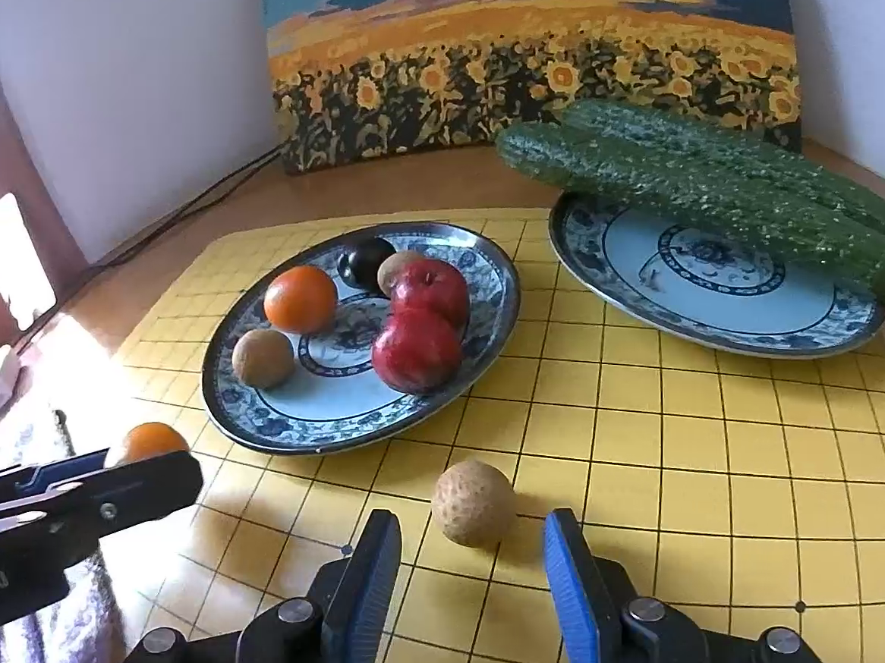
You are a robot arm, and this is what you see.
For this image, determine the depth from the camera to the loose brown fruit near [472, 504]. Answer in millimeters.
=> Estimated at 123 millimeters.
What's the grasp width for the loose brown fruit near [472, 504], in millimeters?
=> About 24 millimeters, judging by the image.
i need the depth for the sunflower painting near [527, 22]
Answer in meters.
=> Roughly 0.294 meters.
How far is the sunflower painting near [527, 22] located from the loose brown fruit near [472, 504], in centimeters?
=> 38.7 centimeters
